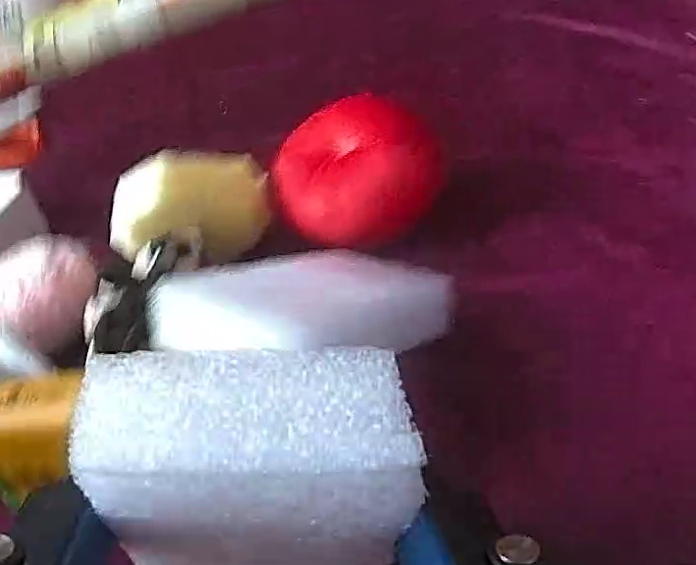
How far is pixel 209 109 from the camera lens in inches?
16.91

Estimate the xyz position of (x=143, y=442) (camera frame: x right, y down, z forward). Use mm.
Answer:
(-29, 24, 82)

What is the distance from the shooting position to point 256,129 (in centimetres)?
37.4

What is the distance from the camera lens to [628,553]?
0.127 m

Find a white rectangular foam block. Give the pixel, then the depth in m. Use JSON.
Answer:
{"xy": [252, 456], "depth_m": 0.083}

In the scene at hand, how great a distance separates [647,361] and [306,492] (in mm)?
129

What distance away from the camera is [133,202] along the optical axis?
0.731ft

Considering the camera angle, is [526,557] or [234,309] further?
[234,309]

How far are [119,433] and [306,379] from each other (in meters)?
0.030

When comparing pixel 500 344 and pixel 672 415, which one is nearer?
pixel 672 415

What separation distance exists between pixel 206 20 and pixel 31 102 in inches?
9.10

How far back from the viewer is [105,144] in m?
0.441

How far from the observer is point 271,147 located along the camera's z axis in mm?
349

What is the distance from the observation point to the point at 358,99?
0.240 metres

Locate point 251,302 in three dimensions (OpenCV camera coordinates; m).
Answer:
(-0.024, 0.005, 0.152)

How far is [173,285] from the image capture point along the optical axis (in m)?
0.164

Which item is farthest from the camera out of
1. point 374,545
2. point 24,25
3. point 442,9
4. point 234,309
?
point 24,25

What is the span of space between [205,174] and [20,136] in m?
0.404
